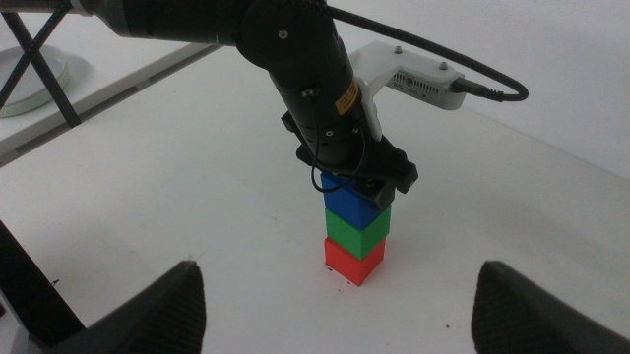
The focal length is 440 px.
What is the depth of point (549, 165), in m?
0.640
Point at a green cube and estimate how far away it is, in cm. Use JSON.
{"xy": [357, 241], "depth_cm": 45.4}
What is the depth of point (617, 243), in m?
0.550
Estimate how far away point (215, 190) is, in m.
0.624
